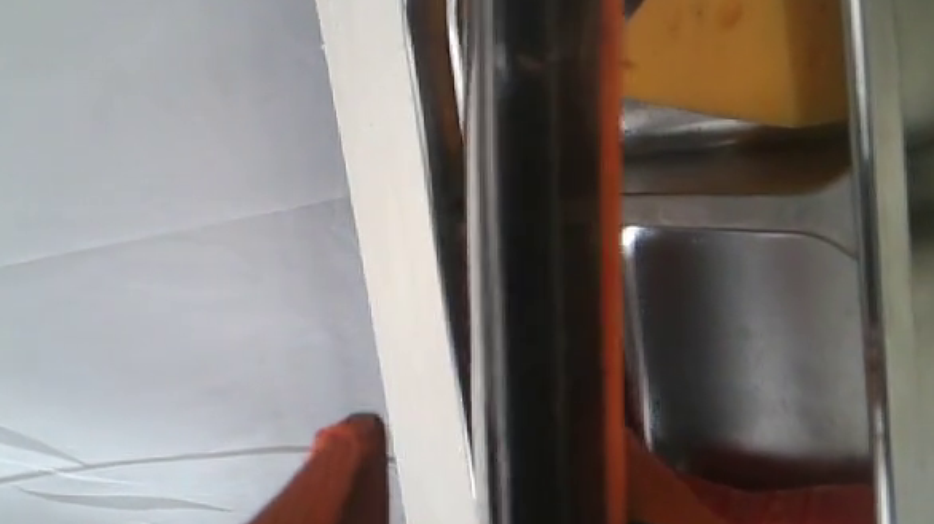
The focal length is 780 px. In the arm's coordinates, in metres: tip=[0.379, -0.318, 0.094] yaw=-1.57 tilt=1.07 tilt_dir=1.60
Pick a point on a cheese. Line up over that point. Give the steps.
Cheese: pixel (738, 37)
Going straight down, the gripper lands at: (923, 325)
Gap right in the picture ≈ -0.025 m
Gap up in the picture ≈ 0.059 m
Picture right, in the arm's axes = (cos(yaw), sin(yaw)) = (cos(-1.57), sin(-1.57)) = (0.001, -1.000)
Picture up, in the arm's axes = (-sin(yaw), cos(yaw)) = (1.000, 0.001)
Move = gap right * picture right + gap up * picture up = -0.025 * (0.001, -1.000) + 0.059 * (1.000, 0.001) = (0.059, 0.025) m
Target = tip + move = (0.379, -0.318) + (0.059, 0.025) = (0.438, -0.293) m
Length of the move = sqrt(0.059^2 + 0.025^2) = 0.064 m
Already lined up (within 0.02 m)? 0.064 >= 0.02, so no
